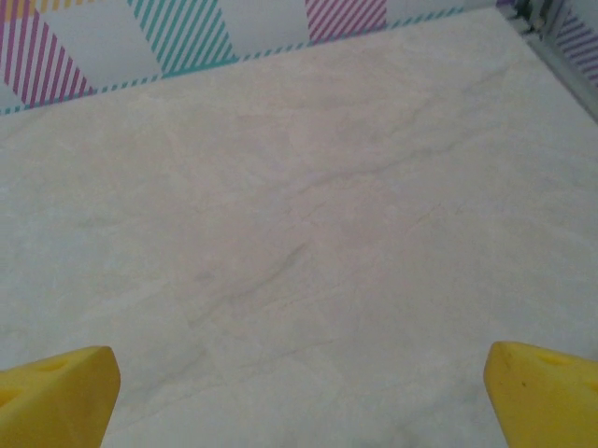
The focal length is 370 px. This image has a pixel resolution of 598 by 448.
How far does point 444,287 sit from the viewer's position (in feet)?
0.761

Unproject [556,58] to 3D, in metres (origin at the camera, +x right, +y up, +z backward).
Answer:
(0.250, 0.159, -0.347)

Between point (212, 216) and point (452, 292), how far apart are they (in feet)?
0.595

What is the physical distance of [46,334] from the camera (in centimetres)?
25.4

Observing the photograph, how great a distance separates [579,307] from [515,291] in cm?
3.4

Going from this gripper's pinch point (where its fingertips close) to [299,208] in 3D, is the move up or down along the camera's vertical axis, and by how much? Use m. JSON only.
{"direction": "up", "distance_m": 0.048}

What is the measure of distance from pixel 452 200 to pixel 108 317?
0.848 feet

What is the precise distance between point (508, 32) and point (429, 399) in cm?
35.7

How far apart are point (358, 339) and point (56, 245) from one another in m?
0.250

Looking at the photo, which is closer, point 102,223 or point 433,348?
point 433,348

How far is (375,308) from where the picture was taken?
9.10 inches

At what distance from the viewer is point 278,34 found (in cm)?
39.9

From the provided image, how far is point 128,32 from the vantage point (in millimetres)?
378

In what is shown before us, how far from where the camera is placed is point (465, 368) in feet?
0.672

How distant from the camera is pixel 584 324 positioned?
0.684 feet

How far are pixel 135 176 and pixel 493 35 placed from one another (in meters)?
0.371

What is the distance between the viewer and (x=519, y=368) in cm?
8.0

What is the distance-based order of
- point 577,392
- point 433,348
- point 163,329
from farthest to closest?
point 163,329 > point 433,348 > point 577,392

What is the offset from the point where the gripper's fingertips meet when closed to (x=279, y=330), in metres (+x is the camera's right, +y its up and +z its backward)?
(-0.011, -0.032, -0.140)

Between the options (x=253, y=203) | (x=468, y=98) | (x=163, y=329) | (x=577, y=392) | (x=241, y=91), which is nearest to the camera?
(x=577, y=392)

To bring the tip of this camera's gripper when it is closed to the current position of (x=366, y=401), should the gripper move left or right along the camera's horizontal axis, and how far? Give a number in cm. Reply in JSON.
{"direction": "right", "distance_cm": 3.9}

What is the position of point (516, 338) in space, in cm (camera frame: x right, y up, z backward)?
(12.8, -6.5, -21.0)

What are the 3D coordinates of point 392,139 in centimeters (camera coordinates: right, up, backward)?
(8.2, 7.2, -30.6)

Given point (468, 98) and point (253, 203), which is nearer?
point (253, 203)

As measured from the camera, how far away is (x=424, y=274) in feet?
0.782

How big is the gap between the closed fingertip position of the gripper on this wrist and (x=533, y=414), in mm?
51

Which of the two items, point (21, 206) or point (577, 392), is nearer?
point (577, 392)
